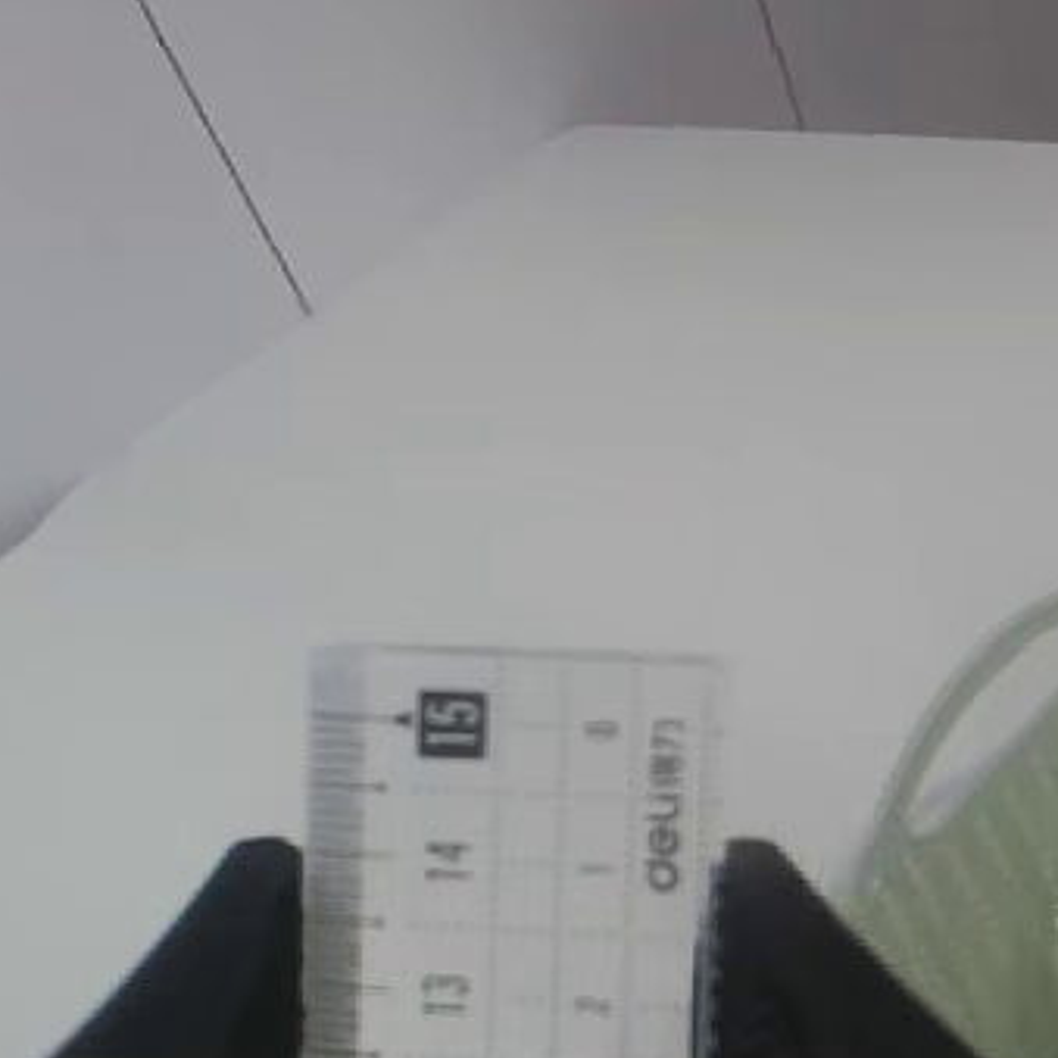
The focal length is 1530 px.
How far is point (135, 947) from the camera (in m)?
0.525
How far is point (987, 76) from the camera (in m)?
1.224
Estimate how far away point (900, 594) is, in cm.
50.7
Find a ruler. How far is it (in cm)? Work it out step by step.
Pixel: (513, 806)
Edge pixels: (307, 995), (691, 995)
Span in the image = 691 - 307 = 384 px
True span ≈ 2.8 cm
Depth = focal length · true span / span in the image = 1530 · 2.8 / 384 = 11.2 cm
